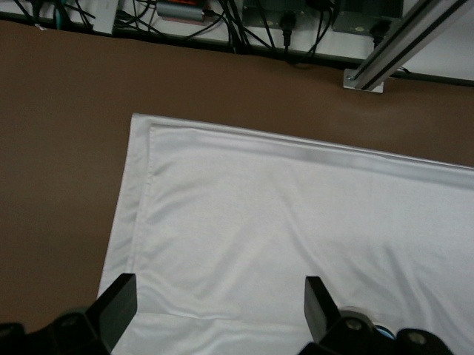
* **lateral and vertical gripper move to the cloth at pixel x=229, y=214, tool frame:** left by 0.008 metres, down by 0.035 metres
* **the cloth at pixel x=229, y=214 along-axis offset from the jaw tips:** 0.381 metres
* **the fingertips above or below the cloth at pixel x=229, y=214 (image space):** below
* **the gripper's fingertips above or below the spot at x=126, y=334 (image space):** above
